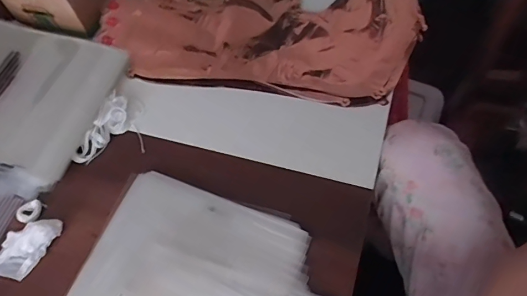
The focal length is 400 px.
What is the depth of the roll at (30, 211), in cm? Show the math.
Edge pixels: (17, 220), (43, 203)
Physical size ≈ 3.5 cm
Apparent size = √((43 - 17)² + (220 - 203)²) = 31 px
Distance = focal length × physical size / apparent size = 400 × 3.5 / 31 = 45.2 cm
